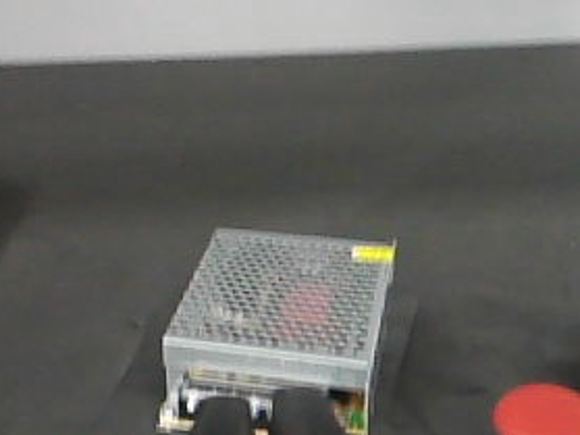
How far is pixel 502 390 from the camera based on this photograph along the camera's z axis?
1.654ft

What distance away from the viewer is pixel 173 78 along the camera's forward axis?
88.1cm

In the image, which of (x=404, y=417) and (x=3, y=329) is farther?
(x=3, y=329)

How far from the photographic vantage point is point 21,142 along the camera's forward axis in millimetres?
767

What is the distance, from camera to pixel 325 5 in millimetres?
924

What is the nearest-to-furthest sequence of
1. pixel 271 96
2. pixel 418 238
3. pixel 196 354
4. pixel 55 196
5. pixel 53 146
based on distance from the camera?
1. pixel 196 354
2. pixel 418 238
3. pixel 55 196
4. pixel 53 146
5. pixel 271 96

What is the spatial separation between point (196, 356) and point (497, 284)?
0.661 ft

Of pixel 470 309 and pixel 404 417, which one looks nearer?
pixel 404 417

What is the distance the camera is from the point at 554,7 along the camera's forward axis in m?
0.94

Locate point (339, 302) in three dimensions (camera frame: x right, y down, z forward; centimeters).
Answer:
(2.4, 4.2, 50.3)

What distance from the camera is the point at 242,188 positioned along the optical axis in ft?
2.28

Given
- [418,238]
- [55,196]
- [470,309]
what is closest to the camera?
[470,309]

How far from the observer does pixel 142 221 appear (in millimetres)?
655

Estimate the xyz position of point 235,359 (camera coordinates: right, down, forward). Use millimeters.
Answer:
(-25, 64, 466)

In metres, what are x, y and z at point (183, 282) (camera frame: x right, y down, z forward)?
(-0.061, 0.037, 0.592)

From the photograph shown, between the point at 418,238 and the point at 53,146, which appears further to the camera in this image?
the point at 53,146

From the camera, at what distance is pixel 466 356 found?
0.53 meters

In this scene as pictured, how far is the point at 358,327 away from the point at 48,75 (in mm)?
505

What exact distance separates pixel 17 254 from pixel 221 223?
12.7 cm

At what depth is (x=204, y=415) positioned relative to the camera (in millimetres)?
109

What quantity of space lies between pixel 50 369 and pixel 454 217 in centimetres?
27.5

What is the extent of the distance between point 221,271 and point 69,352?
0.09 m

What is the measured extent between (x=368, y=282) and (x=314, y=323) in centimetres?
4.6
